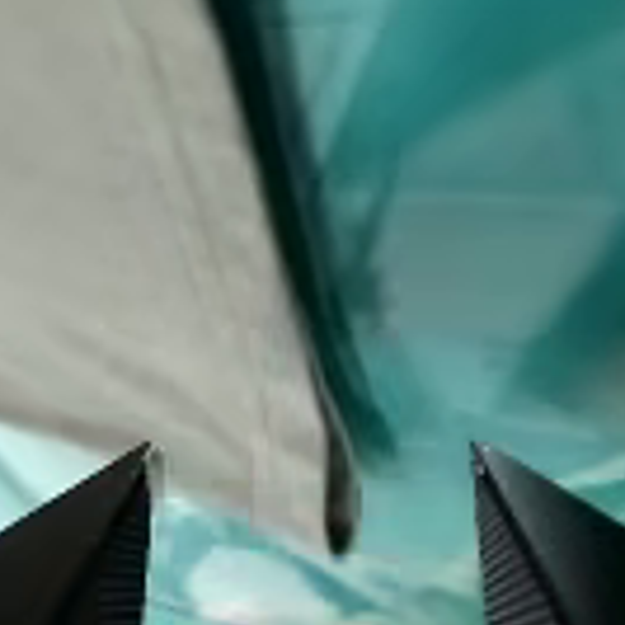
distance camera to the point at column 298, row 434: 0.186 m
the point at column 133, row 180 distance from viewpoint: 0.148 m
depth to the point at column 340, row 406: 0.173 m
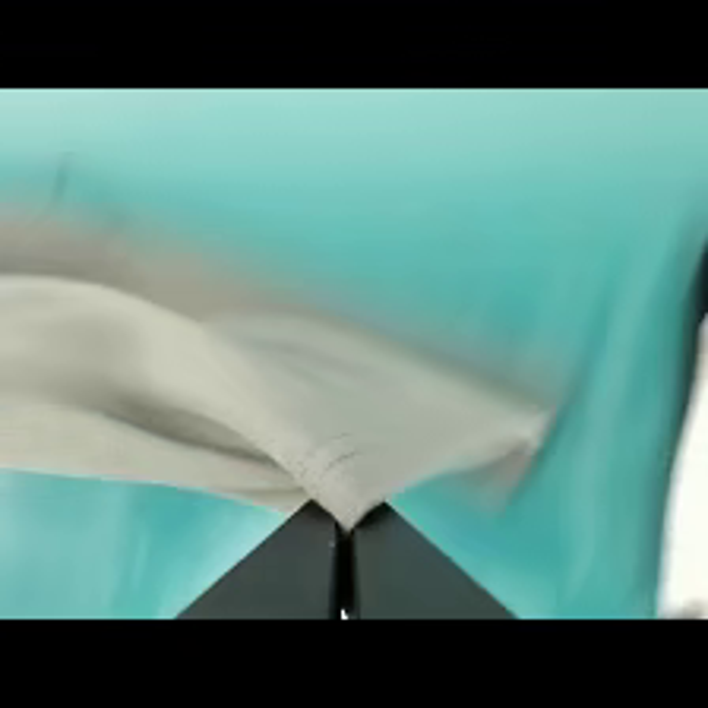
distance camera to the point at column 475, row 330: 0.414 m
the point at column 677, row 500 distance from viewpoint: 0.417 m
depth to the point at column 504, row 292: 0.415 m
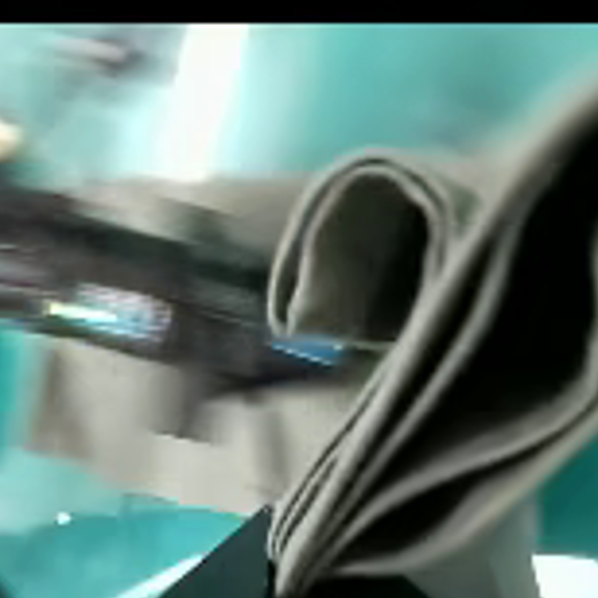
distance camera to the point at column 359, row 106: 0.454 m
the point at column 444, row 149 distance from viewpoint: 0.419 m
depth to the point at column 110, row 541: 0.573 m
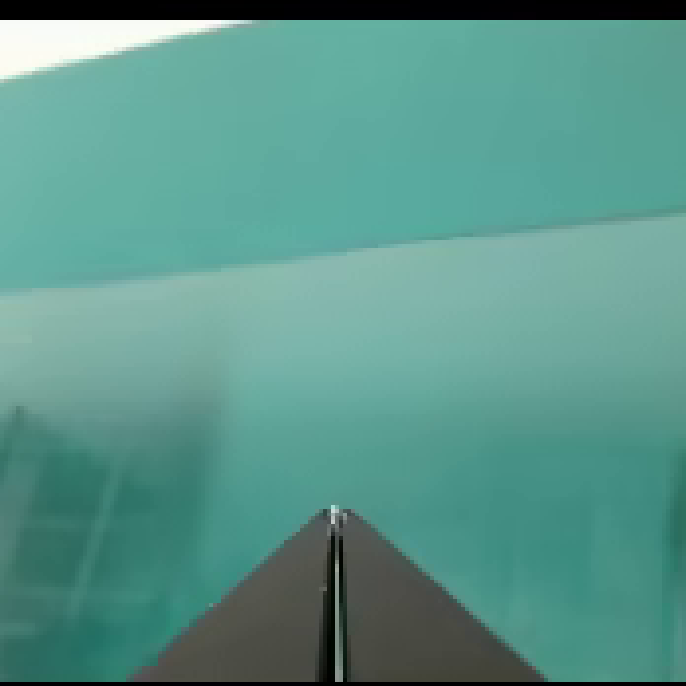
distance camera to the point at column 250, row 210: 0.766 m
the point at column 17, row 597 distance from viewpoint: 0.666 m
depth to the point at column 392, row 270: 0.698 m
